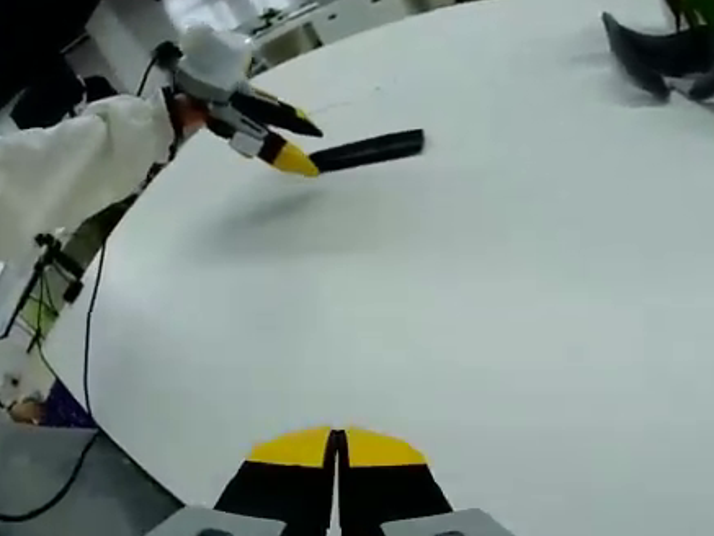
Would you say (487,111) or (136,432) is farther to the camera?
(487,111)

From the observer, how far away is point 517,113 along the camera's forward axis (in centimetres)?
32.1

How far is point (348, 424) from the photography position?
0.654 ft

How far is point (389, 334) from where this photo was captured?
23.0 cm

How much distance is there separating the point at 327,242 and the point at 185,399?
0.196 m

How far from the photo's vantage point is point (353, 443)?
0.296 ft

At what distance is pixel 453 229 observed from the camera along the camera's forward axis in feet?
0.860

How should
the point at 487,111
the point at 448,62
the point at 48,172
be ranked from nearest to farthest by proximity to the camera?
the point at 48,172 → the point at 487,111 → the point at 448,62

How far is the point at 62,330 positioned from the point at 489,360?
76.4 cm

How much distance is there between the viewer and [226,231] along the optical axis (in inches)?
16.54

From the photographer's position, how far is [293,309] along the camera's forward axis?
28.1cm

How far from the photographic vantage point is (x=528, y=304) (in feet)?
0.649

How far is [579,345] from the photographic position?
0.548 feet

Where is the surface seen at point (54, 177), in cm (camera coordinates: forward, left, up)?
(22.3, 28.3, 8.5)

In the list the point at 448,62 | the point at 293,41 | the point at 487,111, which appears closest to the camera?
the point at 487,111

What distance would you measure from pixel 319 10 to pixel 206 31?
2481 mm

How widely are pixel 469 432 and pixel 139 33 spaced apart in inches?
150.77

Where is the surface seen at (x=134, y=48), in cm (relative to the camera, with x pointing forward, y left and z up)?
(229.4, 209.5, 212.7)

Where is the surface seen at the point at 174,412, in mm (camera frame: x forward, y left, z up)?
(261, 163, -133)

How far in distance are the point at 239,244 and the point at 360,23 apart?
2.400m

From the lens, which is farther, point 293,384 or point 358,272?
point 358,272

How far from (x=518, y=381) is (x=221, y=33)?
373 millimetres

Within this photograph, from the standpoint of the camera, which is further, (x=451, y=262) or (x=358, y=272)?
(x=358, y=272)
